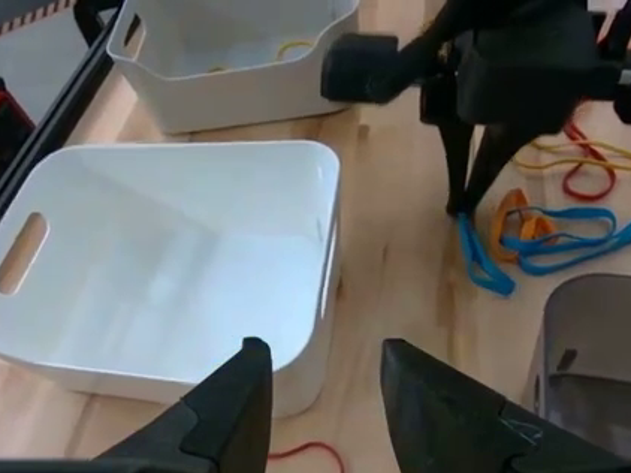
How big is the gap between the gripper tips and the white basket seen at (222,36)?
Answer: Around 44.9 centimeters to the white basket seen at (222,36).
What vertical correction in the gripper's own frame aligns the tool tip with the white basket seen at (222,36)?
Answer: For the arm to point straight at the white basket seen at (222,36), its up/down shift in the gripper frame is 11.3 centimeters up.
